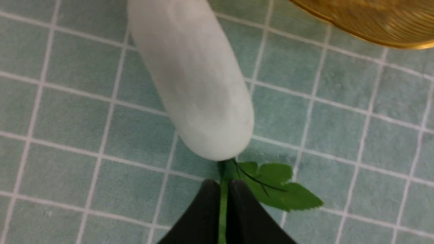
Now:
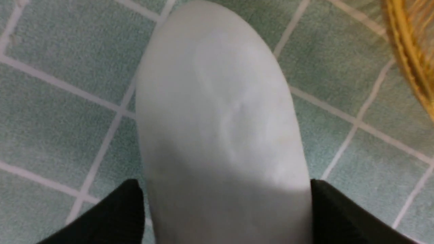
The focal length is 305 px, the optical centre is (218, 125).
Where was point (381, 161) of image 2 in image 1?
[290, 51]
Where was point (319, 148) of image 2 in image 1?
[246, 49]
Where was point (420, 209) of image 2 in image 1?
[328, 79]
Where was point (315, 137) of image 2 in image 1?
[241, 42]
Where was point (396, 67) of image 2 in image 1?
out of view
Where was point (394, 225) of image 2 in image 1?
[313, 94]
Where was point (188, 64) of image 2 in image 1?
out of view
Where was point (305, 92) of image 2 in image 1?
[228, 15]
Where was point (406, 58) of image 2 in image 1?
out of view
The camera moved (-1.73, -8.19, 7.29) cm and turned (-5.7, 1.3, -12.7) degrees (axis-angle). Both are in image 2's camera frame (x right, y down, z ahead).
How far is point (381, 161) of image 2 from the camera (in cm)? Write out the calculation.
Match in image 1: (290, 51)
Lens distortion: small
Corrected for the turn = (290, 51) rotated by (5.7, -1.3, 12.7) degrees = (303, 36)
Parallax in y = 36 - 161 = -125 px
Pixels from centre = 36 - 125 = -89 px
Depth = (focal length * move down - pixels from centre * move ahead) / parallax = (305 * (-8.19) - (-89) * 7.29) / (-125) = (-2497.95 - (-648.81)) / (-125) = -1849.14 / (-125) = 14.8 cm
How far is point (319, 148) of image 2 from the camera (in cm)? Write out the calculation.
Match in image 1: (246, 49)
Lens distortion: small
Corrected for the turn = (246, 49) rotated by (5.7, -1.3, 12.7) degrees = (260, 24)
Parallax in y = 24 - 148 = -124 px
Pixels from centre = 24 - 125 = -101 px
Depth = (focal length * move down - pixels from centre * move ahead) / parallax = (305 * (-8.19) - (-101) * 7.29) / (-124) = (-2497.95 - (-736.29)) / (-124) = -1761.66 / (-124) = 14.2 cm
